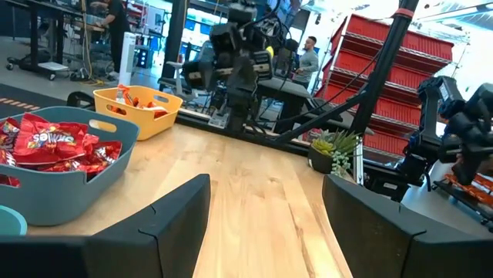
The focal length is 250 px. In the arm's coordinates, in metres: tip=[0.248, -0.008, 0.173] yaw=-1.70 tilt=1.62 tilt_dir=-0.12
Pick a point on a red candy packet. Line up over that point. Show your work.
Red candy packet: at (50, 141)
Going straight down, the gripper lands: below the picture
Gap right in the picture ≈ -0.255 m
Gap up in the picture ≈ 0.217 m
Picture right, in the arm's axes = (cos(yaw), sin(yaw)) = (cos(-1.70), sin(-1.70)) = (-0.129, -0.992)
Picture up, in the arm's axes = (-sin(yaw), cos(yaw)) = (0.992, -0.129)
Move = gap right · picture right + gap up · picture up = -0.255 · (-0.129, -0.992) + 0.217 · (0.992, -0.129) = (0.248, 0.225) m
Goal = tip + move = (0.248, -0.008) + (0.248, 0.225) = (0.496, 0.217) m
Distance to move = √(0.248² + 0.225²) = 0.335 m
Lined up before moving (within 0.02 m)? 0.335 ≥ 0.02, so no
